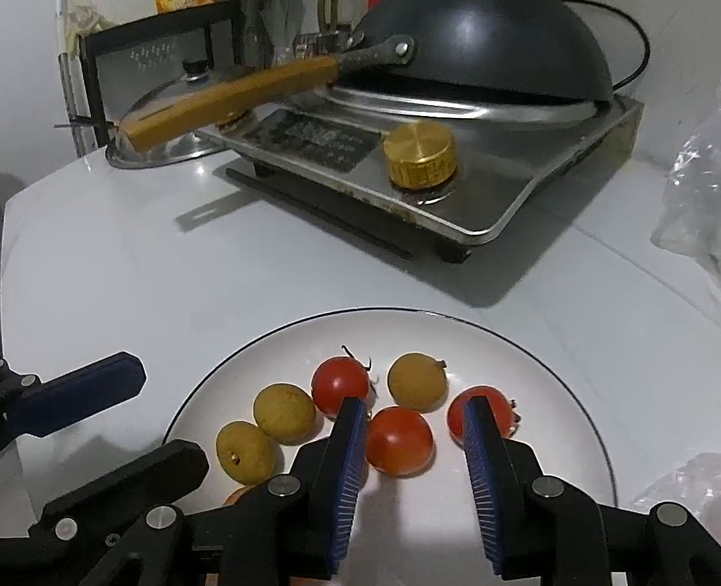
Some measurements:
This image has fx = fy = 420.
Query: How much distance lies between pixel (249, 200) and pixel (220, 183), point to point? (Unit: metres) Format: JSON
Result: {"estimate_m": 0.06}
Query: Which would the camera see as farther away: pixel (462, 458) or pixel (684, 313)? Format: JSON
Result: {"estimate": "pixel (684, 313)"}
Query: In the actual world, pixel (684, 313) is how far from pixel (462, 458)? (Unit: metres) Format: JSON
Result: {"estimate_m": 0.20}
